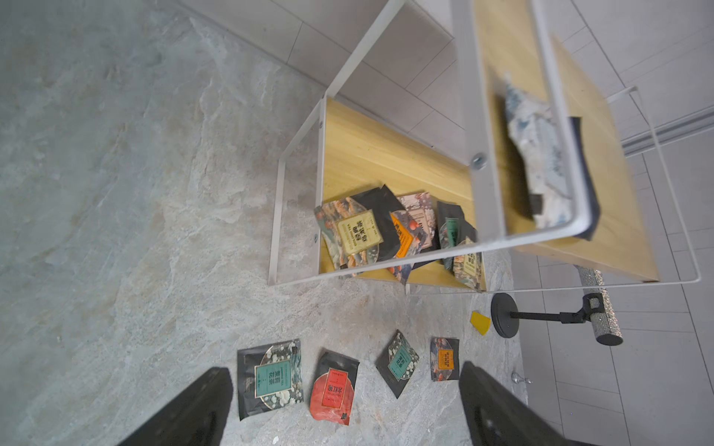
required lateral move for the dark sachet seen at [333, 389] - Left
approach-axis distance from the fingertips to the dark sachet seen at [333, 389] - 17.9 centimeters
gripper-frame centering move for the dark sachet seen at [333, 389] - Left by 2.1 centimeters; down by 28.3 centimeters
